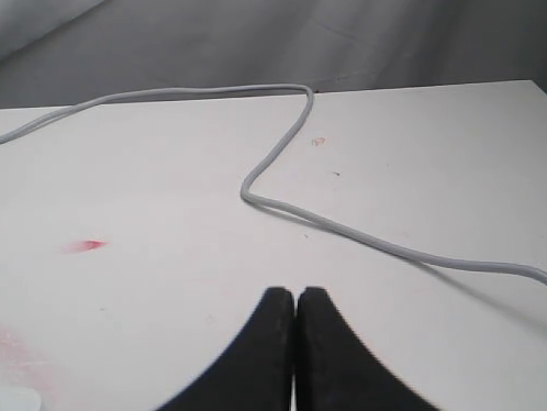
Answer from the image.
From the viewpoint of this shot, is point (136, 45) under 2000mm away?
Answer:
Yes
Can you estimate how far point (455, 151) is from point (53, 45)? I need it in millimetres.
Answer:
663
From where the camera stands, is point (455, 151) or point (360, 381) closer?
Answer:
point (360, 381)
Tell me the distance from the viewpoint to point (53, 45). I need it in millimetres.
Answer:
878
